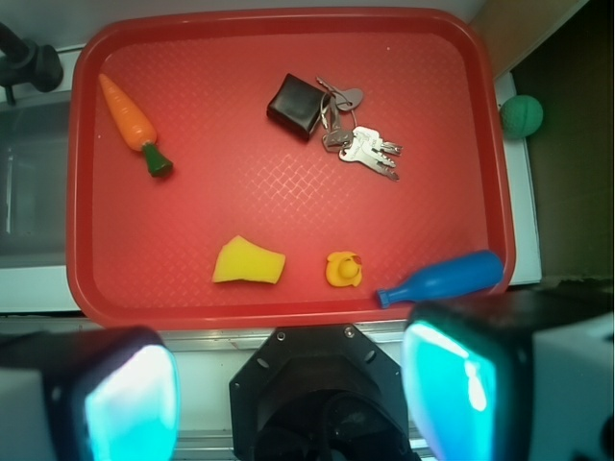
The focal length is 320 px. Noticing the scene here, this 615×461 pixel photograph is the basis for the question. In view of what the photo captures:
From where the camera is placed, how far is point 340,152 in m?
0.310

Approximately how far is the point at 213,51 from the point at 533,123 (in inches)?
13.06

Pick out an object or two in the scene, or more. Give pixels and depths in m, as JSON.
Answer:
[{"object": "tray", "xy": [241, 206], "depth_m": 0.305}, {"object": "carrot", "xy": [130, 114], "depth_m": 0.297}]

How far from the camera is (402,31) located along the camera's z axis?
0.323 metres

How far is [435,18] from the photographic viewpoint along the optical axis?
1.013ft

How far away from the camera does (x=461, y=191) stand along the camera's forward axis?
12.29 inches

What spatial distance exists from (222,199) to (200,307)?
0.105 meters

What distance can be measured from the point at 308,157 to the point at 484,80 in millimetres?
198

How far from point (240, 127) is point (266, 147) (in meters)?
0.033

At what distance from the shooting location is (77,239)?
0.933 ft

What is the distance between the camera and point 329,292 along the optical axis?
30.1cm

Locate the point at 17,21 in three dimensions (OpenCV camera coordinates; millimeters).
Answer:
(-282, -220, 280)

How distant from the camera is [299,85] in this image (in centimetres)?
30.0

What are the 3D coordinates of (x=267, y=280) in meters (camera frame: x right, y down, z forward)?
(-0.022, 0.042, 0.289)

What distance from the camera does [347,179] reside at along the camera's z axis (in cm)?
31.0
